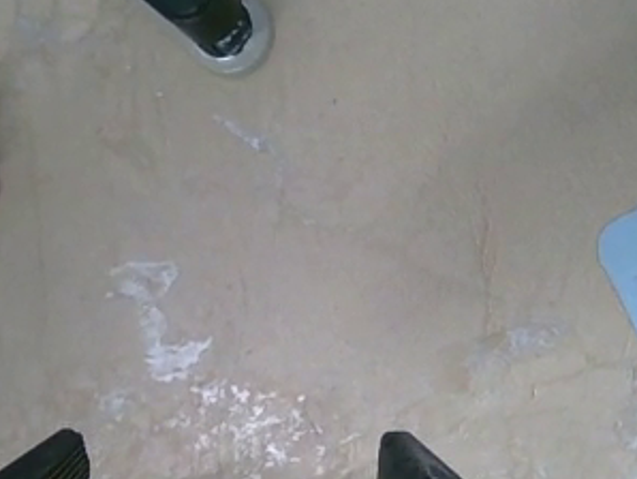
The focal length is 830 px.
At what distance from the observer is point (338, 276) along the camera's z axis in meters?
0.368

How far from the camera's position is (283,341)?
37.2 cm

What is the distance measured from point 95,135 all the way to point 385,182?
0.137 m

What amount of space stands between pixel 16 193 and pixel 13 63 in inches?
2.43

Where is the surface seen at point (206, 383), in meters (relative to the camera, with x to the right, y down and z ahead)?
(-0.052, 0.067, 0.377)

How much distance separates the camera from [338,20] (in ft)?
1.218

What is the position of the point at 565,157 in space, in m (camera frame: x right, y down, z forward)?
(0.102, -0.033, 0.354)

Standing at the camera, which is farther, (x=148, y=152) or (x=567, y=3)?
(x=148, y=152)

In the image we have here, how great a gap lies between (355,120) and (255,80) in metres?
0.049

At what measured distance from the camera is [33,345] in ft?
1.286

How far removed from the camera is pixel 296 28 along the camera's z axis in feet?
1.227

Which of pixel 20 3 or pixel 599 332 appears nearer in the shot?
pixel 599 332

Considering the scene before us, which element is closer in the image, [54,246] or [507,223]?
[507,223]

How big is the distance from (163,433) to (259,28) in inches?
7.38

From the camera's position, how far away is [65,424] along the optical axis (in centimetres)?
38.8

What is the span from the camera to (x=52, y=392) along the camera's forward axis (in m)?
0.390

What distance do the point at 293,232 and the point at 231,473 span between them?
0.114 meters

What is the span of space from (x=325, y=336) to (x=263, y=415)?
4.6 centimetres

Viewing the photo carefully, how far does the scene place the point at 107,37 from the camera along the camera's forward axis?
1.276 feet

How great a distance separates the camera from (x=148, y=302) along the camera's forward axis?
0.383 meters

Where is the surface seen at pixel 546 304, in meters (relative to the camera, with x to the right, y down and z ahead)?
(0.095, 0.028, 0.353)
